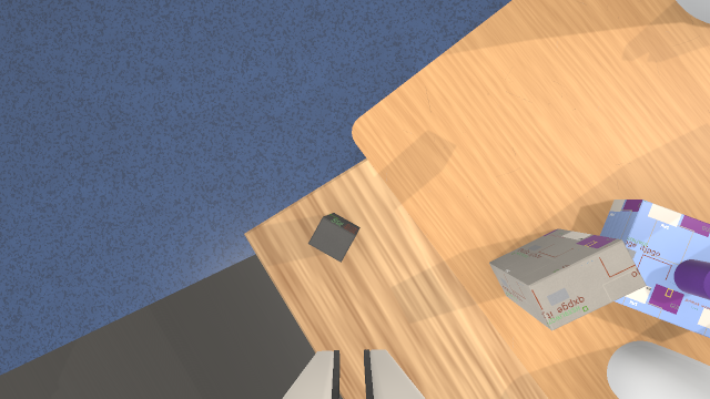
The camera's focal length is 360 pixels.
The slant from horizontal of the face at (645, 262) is 0°.
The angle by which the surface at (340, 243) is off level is 0°.
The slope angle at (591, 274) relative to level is 0°.
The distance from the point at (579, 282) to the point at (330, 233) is 13.8 centimeters.
